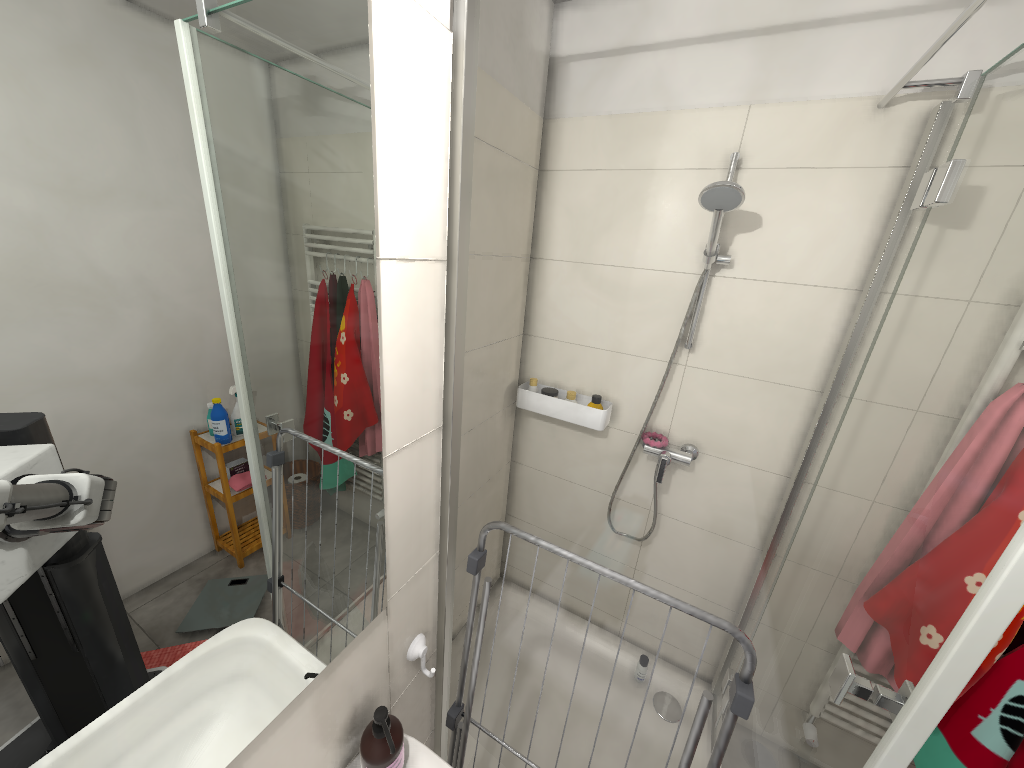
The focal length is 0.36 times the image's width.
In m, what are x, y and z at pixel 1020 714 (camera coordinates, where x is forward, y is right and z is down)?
(0.949, 1.269, 0.825)

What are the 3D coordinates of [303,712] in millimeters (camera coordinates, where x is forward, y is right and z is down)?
(573, -314, 495)

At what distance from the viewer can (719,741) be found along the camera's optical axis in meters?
0.594

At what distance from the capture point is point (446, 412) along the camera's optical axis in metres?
0.714

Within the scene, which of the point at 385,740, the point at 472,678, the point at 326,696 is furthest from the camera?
the point at 472,678

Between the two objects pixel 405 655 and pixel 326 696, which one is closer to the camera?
pixel 326 696

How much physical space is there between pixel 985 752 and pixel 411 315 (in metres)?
1.792

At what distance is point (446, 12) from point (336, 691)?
103.4 centimetres

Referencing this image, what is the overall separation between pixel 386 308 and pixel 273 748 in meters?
0.641

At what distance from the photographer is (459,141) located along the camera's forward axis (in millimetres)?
563

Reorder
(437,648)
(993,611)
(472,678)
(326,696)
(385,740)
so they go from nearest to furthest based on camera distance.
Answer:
1. (993,611)
2. (326,696)
3. (385,740)
4. (472,678)
5. (437,648)

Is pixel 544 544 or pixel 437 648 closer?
pixel 544 544

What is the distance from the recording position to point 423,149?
526mm

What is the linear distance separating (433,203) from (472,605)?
76.4cm

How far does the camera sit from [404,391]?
0.606 meters

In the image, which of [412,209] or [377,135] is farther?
[412,209]

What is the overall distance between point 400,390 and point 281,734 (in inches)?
20.38

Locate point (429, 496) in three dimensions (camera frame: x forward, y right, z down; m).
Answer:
(0.741, -0.161, 0.219)

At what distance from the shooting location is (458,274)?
0.627 metres

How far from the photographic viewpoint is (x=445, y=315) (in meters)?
0.657

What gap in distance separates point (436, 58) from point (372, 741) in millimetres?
1066

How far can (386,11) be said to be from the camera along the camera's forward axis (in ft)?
1.415

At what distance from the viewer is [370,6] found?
414mm
